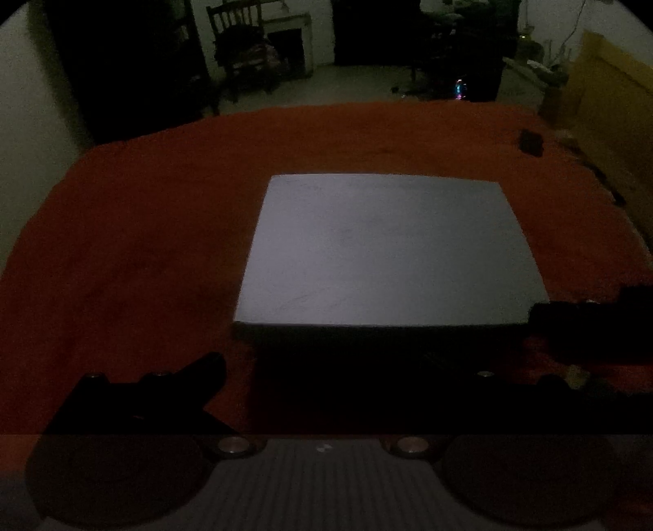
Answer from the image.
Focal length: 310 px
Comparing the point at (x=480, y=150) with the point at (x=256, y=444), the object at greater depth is the point at (x=480, y=150).
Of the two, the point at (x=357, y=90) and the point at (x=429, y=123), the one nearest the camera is the point at (x=429, y=123).
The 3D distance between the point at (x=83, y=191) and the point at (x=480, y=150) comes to 47.1 inches.
